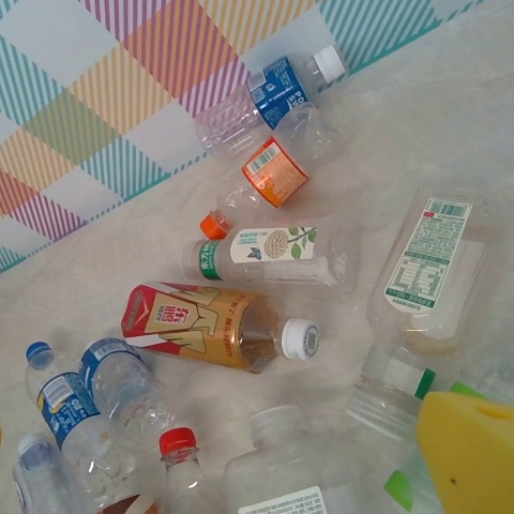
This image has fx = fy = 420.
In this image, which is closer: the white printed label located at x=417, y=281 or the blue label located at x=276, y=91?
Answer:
the white printed label
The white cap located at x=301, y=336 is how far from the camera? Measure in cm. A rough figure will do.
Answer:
30 centimetres
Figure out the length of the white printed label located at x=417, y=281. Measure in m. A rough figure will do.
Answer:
0.08 metres
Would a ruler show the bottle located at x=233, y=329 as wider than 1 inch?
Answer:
yes
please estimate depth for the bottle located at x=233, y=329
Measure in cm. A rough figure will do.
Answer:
32 centimetres
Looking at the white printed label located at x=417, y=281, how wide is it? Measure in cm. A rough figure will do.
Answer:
3 centimetres
